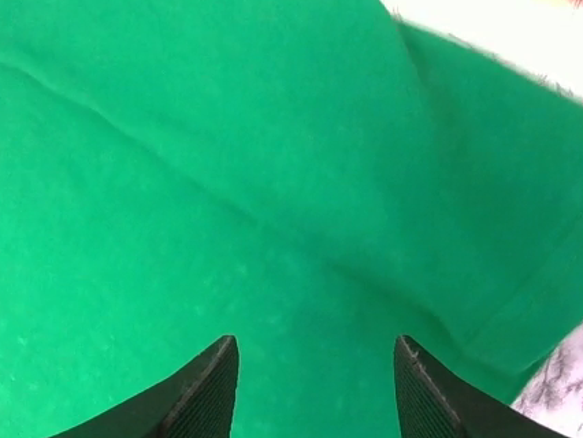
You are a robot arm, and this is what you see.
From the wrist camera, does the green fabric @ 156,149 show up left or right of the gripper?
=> Confirmed: left.
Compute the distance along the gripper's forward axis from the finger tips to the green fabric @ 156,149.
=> I'd say 8.3 cm.
